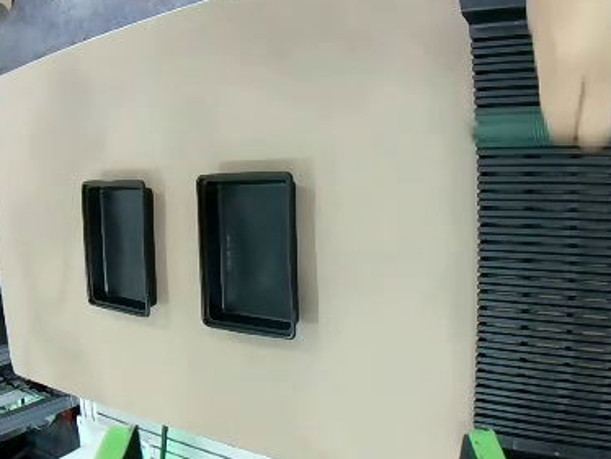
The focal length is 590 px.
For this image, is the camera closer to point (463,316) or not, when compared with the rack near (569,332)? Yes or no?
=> no
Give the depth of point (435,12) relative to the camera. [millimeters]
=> It's roughly 557 millimeters from the lens.
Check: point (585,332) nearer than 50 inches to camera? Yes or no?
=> yes
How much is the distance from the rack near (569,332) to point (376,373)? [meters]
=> 0.226 meters or so.
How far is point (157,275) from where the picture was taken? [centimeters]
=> 80.6 centimeters.
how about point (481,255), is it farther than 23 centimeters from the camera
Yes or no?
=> yes
